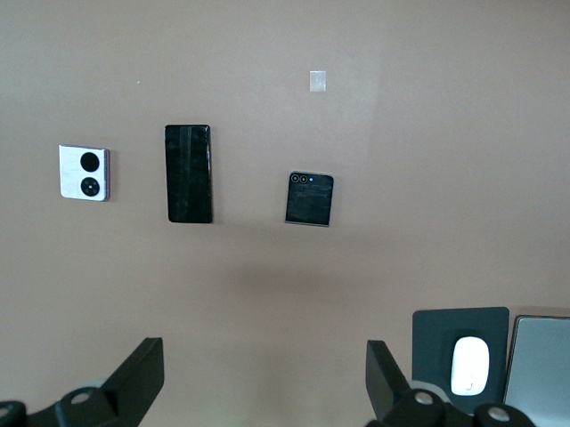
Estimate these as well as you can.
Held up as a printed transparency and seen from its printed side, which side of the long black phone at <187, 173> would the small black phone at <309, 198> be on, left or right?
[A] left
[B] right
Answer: [B] right
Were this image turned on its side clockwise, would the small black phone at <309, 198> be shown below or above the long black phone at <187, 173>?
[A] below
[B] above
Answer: [A] below
